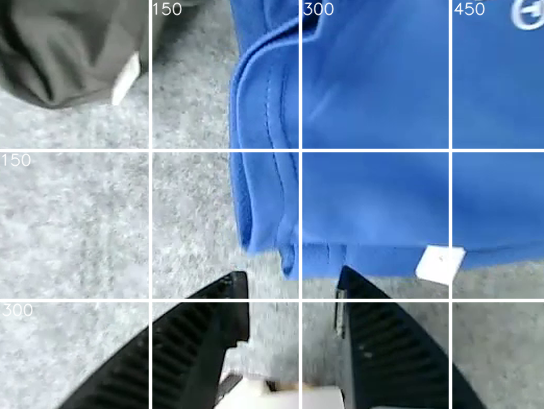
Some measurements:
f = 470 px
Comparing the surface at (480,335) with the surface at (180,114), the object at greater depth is the surface at (480,335).
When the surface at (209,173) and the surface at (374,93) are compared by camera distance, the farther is the surface at (209,173).
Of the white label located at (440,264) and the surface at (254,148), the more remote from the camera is the white label located at (440,264).
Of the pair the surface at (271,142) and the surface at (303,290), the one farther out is the surface at (303,290).
